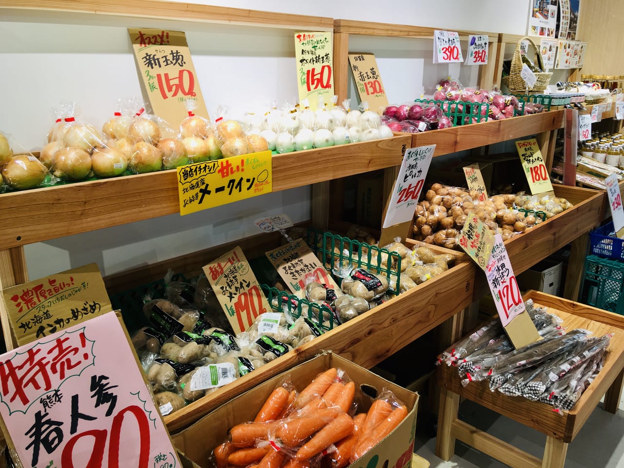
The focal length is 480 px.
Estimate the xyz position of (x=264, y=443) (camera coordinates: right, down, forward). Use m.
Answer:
(-0.12, 0.51, 1.17)

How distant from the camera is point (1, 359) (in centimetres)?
83

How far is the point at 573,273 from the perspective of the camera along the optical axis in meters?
3.28

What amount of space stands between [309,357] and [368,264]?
59 cm

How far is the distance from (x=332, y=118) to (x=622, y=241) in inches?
86.6

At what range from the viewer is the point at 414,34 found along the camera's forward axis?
8.39 ft

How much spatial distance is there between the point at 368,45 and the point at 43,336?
80.3 inches

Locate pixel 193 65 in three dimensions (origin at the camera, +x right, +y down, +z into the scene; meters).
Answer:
(-0.43, -0.62, 1.77)

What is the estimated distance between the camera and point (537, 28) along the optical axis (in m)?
3.87

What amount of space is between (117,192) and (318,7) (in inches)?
58.3

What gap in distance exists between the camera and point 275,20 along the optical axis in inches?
74.5

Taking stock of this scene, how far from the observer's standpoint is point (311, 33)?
2.05 meters

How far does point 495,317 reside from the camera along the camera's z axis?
231 centimetres

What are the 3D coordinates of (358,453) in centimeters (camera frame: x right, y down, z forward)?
(11, 53, 117)

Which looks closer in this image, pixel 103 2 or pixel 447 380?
pixel 103 2

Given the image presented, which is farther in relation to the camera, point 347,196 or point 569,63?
point 569,63

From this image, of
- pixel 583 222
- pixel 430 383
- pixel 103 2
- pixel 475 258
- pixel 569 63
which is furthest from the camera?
pixel 569 63

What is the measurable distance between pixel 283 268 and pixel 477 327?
989 mm

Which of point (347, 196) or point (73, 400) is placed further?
point (347, 196)

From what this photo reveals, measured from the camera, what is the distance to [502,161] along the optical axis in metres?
3.16

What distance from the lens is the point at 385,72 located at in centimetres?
263

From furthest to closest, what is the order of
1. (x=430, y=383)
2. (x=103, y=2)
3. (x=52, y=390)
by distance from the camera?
(x=430, y=383) → (x=103, y=2) → (x=52, y=390)

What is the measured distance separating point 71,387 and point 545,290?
9.64 ft
